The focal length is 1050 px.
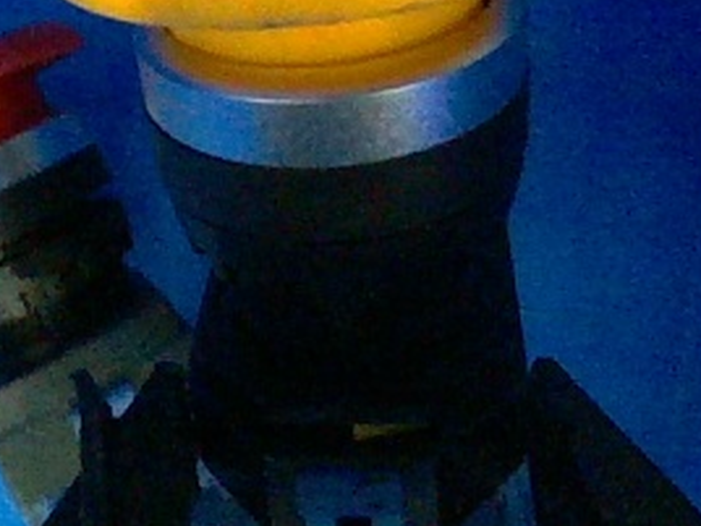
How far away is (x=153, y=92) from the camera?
0.08 meters

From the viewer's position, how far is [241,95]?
0.07 metres

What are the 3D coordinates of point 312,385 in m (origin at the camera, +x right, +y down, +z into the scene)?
(-0.003, 0.010, 0.085)

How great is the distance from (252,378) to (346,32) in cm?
3.0

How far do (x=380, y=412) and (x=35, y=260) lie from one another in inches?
3.01

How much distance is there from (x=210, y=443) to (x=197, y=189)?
0.91 inches

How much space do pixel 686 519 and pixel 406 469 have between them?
2.1cm

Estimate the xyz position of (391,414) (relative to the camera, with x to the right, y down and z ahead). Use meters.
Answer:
(0.003, 0.012, 0.084)

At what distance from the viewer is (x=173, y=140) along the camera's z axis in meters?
0.08

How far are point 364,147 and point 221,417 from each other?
0.03 m

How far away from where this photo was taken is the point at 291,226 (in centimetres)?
7.6

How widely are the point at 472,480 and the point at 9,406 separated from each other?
3.12 inches

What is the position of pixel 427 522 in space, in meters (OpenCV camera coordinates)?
(0.006, 0.021, 0.087)

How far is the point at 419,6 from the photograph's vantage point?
6.7 cm

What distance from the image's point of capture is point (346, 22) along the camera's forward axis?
0.216ft

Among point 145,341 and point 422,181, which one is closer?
point 422,181

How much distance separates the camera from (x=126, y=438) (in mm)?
84

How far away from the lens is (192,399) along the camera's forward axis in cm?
9.1

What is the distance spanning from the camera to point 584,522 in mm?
83
